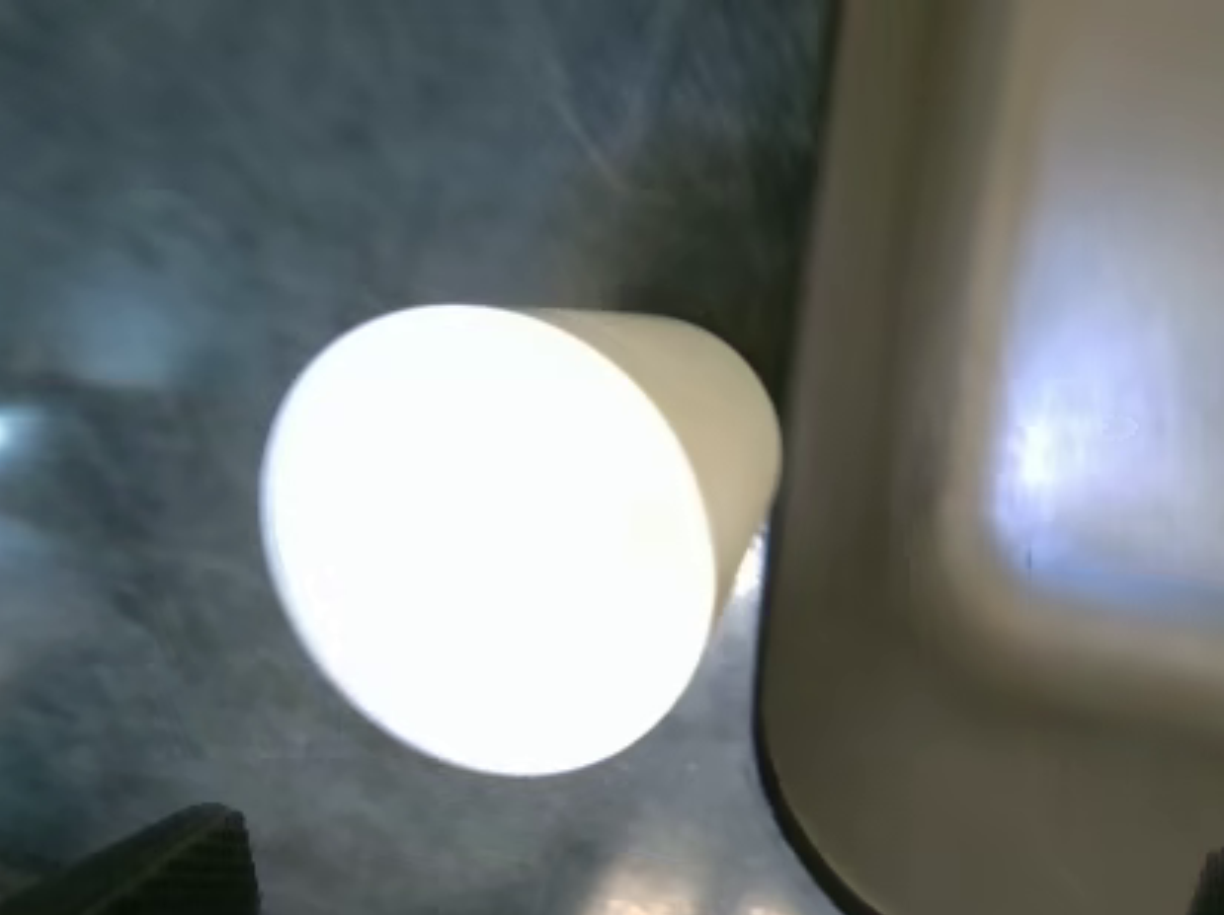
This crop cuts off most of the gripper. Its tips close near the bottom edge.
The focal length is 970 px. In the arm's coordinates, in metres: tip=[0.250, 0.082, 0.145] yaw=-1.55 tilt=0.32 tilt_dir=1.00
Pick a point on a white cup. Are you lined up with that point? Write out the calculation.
White cup: at (523, 463)
Spot straight below the gripper: (887, 523)
Gap right in the image ≈ -0.041 m
Gap up in the image ≈ 0.030 m
Image right, in the arm's axes = (cos(yaw), sin(yaw)) = (cos(-1.55), sin(-1.55)) = (0.021, -1.000)
Image up, in the arm's axes = (-sin(yaw), cos(yaw)) = (1.000, 0.021)
Move = gap right × image right + gap up × image up = -0.041 × (0.021, -1.000) + 0.030 × (1.000, 0.021) = (0.029, 0.042) m
Goal = tip + move = (0.250, 0.082) + (0.029, 0.042) = (0.279, 0.124) m
Distance to move = √(0.029² + 0.042²) = 0.051 m
Lined up (within 0.02 m)? 0.051 ≥ 0.02, so no
